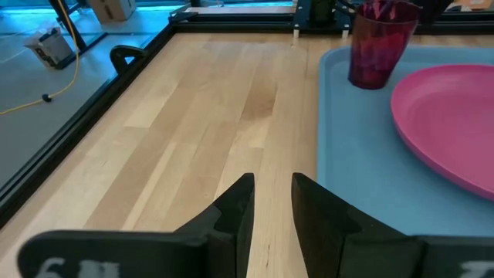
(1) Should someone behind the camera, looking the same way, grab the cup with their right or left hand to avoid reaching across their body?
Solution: right
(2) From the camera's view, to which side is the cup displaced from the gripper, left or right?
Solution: right
